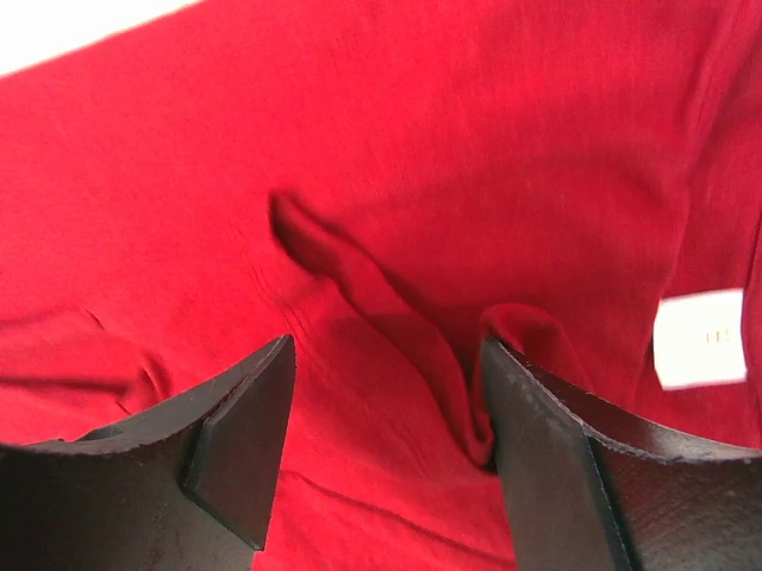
Straight-line range from the fingertips to the red cloth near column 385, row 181: 2.1 inches.
